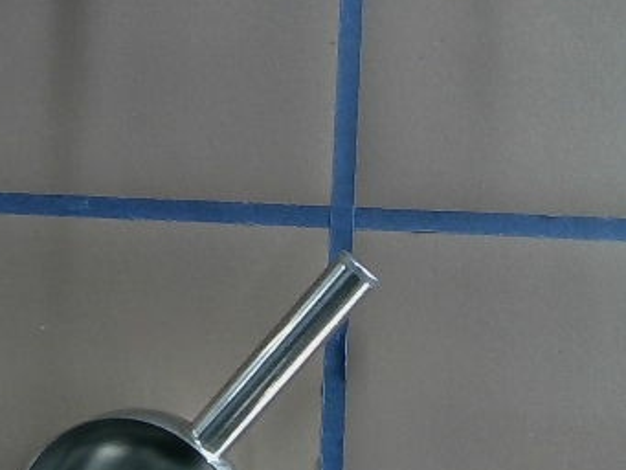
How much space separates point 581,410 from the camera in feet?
1.255

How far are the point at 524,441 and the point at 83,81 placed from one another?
0.254 meters

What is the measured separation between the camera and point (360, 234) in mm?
385

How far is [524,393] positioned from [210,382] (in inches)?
5.36

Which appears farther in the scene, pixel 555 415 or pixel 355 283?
pixel 555 415

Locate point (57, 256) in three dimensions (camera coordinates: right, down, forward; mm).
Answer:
(-117, 10, 381)

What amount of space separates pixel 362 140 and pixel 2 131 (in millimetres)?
167

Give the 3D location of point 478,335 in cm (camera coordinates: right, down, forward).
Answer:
(7.1, 4.4, 38.3)

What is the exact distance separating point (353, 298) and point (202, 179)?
10.0 centimetres

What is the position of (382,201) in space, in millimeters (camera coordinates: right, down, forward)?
(31, -15, 386)

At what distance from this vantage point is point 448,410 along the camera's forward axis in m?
0.381

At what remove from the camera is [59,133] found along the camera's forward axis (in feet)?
1.261

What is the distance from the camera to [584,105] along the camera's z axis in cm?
39.1

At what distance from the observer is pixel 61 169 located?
1.257 ft

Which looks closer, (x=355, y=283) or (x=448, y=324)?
(x=355, y=283)

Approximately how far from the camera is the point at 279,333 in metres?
0.330

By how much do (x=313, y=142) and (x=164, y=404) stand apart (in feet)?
0.447

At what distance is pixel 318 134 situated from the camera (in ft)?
1.270

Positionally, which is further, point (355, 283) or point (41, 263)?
point (41, 263)

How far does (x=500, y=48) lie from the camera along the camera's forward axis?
39.1 centimetres
